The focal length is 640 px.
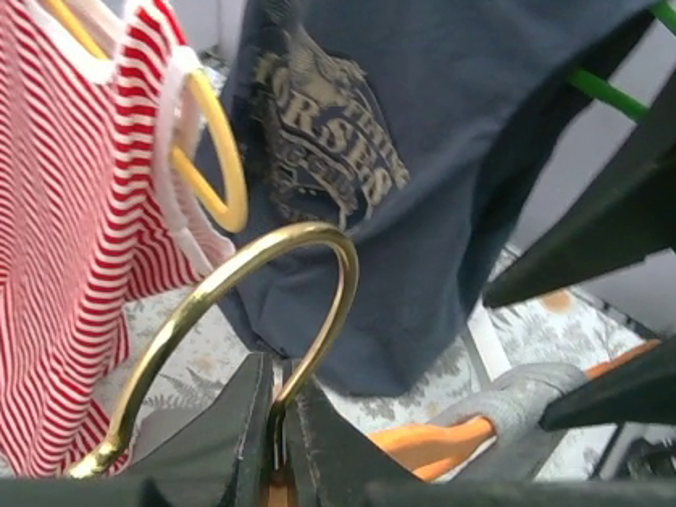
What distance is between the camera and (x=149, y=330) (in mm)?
636

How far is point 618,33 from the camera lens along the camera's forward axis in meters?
0.384

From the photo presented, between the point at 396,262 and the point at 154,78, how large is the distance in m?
0.324

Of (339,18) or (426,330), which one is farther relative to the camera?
(426,330)

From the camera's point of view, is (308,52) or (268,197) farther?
(268,197)

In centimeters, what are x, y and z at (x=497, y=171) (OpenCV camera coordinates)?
(11.8, -6.0, 48.9)

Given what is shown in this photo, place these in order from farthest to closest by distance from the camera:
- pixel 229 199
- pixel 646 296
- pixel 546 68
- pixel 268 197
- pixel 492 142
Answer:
1. pixel 646 296
2. pixel 268 197
3. pixel 492 142
4. pixel 546 68
5. pixel 229 199

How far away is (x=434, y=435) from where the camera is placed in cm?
17.8

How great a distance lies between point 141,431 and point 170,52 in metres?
0.396

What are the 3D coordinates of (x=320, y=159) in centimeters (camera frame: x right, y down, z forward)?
(-1.8, -9.1, 62.1)

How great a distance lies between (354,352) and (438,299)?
0.377ft

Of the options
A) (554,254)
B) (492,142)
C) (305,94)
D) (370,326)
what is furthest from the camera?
(370,326)

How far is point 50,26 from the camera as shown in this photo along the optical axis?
371mm

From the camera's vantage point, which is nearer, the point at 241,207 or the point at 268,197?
the point at 241,207

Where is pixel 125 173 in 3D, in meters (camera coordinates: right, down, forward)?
(-0.107, -0.040, 0.312)

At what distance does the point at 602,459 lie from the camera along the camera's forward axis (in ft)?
2.068

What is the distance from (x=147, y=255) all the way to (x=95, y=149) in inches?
3.05

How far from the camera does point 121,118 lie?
29.6 centimetres

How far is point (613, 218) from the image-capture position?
0.223 m

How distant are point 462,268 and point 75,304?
334 millimetres

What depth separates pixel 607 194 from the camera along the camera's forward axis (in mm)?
220

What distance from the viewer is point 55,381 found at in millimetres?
403

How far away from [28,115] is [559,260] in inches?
14.20
